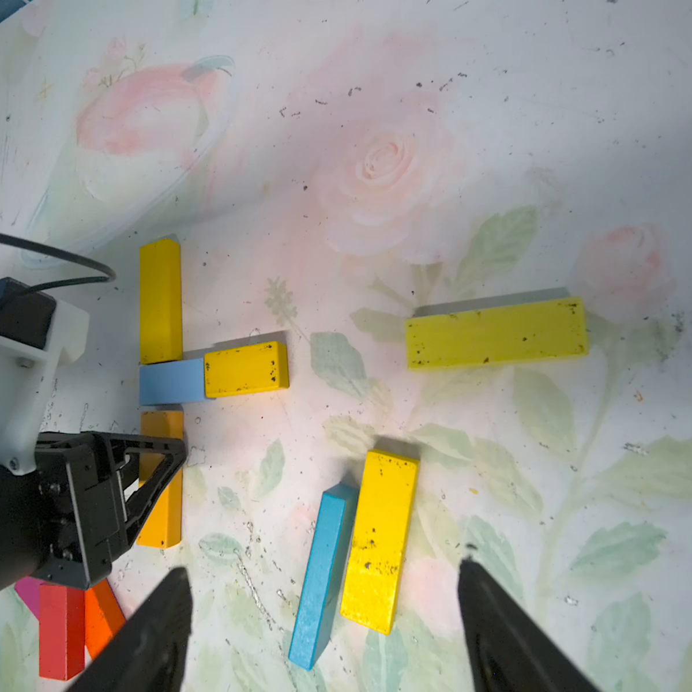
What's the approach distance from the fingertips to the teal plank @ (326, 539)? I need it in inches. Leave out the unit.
3.6
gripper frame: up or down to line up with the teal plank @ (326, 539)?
down
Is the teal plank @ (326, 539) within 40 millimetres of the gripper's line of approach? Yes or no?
no
